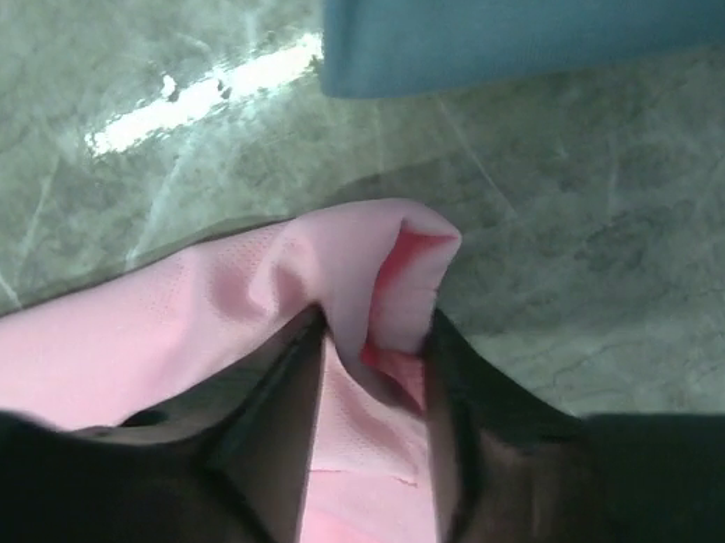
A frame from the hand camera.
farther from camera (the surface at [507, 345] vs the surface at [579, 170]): the surface at [507, 345]
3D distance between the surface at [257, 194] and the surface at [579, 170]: 79 millimetres
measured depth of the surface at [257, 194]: 142 millimetres
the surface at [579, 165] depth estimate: 123 millimetres
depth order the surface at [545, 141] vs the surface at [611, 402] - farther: the surface at [611, 402]
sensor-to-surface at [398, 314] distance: 139 millimetres
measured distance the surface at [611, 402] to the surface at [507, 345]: 35 millimetres
